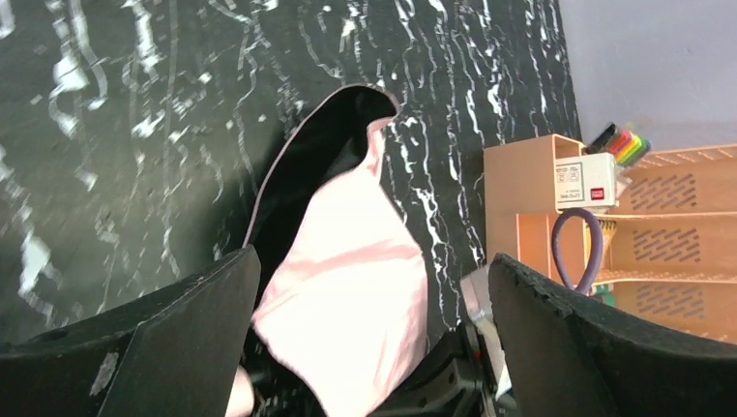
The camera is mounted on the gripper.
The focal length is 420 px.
What depth does the camera see the spot at pixel (612, 314) at? Round it.

~3 inches

which one closer to camera, the spot at pixel (635, 277) or the spot at pixel (319, 129)?

The spot at pixel (319, 129)

how far away is the spot at pixel (625, 320) from the camera in this shot
Round it.

~3 inches

What's the distance to the spot at pixel (301, 48) from the camera position? Round it.

~14 inches

Estimate the camera's range to the spot at pixel (735, 33). Round it.

~21 inches

distance from camera to the spot at pixel (131, 411)? Round it.

~3 inches

